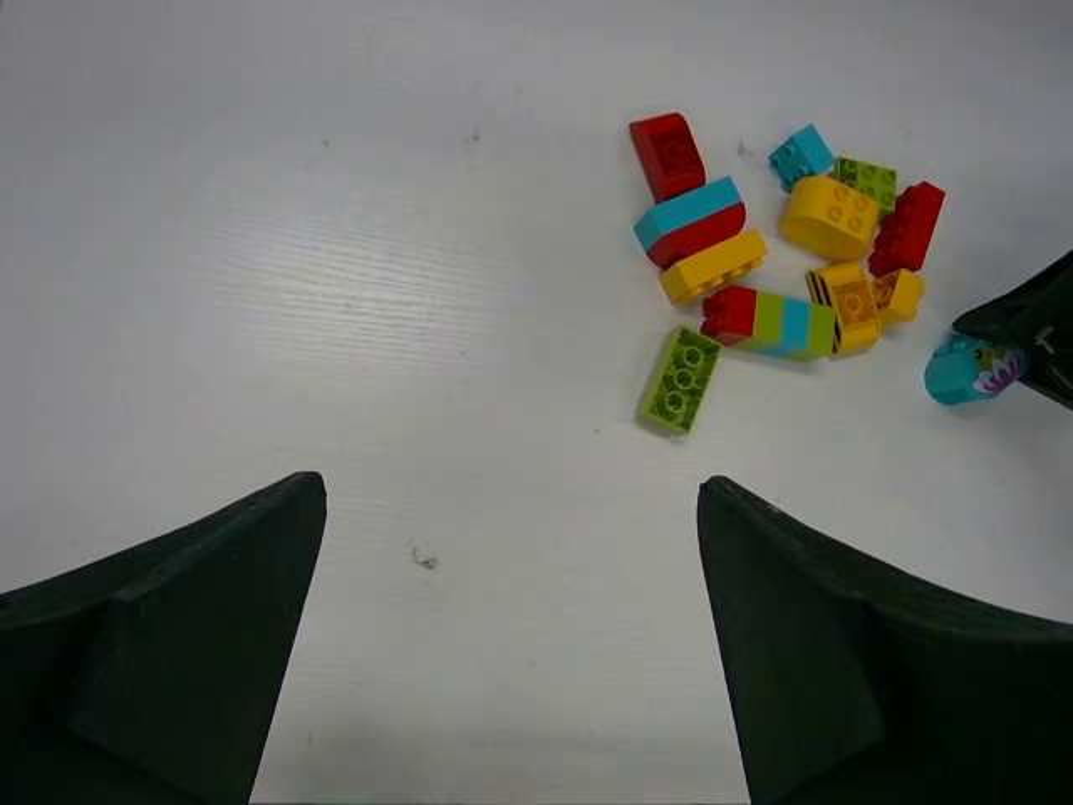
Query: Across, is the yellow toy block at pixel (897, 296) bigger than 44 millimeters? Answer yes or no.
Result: no
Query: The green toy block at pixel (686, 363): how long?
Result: The physical length of the green toy block at pixel (686, 363) comes to roughly 64 millimeters.
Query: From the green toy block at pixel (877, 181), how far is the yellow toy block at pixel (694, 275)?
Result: The distance of the green toy block at pixel (877, 181) from the yellow toy block at pixel (694, 275) is about 167 millimeters.
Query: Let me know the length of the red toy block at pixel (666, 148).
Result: Physically, the red toy block at pixel (666, 148) is about 54 millimeters in length.
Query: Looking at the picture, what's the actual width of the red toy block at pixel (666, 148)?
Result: The breadth of the red toy block at pixel (666, 148) is about 38 millimeters.
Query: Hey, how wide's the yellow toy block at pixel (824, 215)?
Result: From the image, the width of the yellow toy block at pixel (824, 215) is estimated at 59 millimeters.
